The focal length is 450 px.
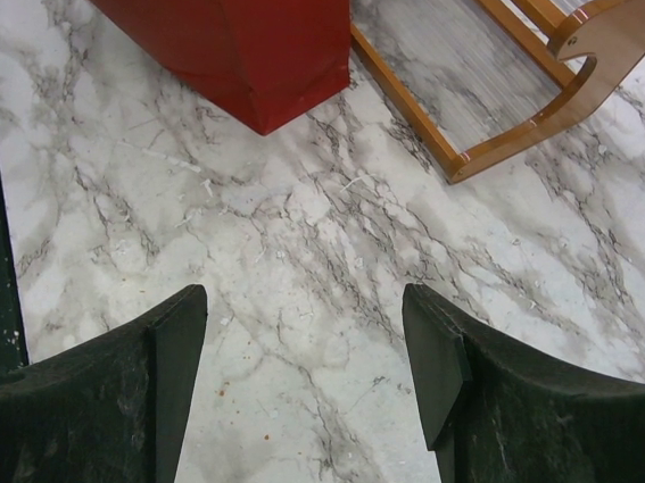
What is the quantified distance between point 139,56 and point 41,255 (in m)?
0.237

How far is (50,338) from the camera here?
0.357m

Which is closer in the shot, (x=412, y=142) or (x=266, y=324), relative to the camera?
(x=266, y=324)

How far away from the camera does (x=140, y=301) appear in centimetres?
37.1

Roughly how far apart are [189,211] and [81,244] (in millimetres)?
96

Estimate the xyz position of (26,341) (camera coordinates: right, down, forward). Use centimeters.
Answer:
(-23.6, 8.0, 35.6)

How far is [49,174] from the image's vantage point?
0.417 m

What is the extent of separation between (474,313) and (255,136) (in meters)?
0.262

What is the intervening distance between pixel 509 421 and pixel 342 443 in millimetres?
291

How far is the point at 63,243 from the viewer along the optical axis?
390 millimetres

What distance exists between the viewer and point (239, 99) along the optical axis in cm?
41.7

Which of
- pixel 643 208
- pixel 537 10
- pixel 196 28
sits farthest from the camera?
pixel 643 208

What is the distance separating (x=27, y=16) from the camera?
499 mm

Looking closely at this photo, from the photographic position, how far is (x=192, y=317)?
5.22 inches

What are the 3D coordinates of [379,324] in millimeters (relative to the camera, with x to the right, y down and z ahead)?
(47, 68, 370)

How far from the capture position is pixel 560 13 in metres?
0.294

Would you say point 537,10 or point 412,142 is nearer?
point 537,10

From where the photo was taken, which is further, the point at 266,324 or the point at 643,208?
the point at 643,208

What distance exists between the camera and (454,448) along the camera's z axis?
0.097m

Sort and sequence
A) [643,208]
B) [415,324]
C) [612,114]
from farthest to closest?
[612,114] > [643,208] > [415,324]

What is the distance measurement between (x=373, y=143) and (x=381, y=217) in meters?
0.082

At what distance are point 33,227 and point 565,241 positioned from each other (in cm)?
47.9

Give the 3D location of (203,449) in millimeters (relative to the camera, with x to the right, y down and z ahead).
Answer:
(-87, 153, 328)
